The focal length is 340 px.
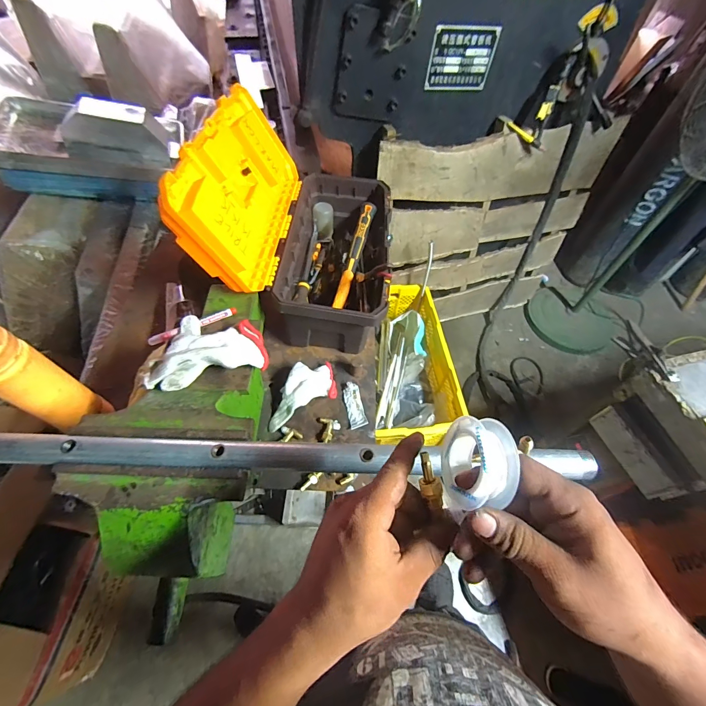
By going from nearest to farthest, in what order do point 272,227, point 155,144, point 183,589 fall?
point 183,589 < point 272,227 < point 155,144

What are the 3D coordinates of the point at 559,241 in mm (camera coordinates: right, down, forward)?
(973, -527, 1620)

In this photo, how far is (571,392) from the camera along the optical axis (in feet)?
5.423

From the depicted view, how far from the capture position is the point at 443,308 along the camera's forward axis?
1.799 m

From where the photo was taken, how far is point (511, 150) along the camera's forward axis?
1.185 meters

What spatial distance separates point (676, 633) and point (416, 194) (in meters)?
1.285

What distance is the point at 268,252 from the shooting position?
2.176ft

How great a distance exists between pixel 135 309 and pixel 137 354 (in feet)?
0.396

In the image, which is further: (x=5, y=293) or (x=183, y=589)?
(x=5, y=293)

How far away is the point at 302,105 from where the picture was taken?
1003 mm

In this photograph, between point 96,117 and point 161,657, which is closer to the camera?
point 161,657

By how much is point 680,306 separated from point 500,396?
154.9cm

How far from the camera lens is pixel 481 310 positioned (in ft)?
6.097

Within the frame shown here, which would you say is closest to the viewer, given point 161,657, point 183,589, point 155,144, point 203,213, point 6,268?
point 183,589

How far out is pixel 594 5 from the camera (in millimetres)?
956

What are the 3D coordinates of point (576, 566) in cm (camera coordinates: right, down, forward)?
(12.7, 12.1, 19.5)

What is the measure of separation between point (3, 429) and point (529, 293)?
2222 mm

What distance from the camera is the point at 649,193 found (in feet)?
5.106

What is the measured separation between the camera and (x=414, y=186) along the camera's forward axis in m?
1.220

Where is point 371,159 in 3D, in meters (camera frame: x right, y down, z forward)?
(0.064, -0.665, 1.182)

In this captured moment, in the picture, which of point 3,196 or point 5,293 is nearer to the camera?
point 5,293

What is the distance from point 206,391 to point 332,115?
3.240ft

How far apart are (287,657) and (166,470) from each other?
0.228 meters
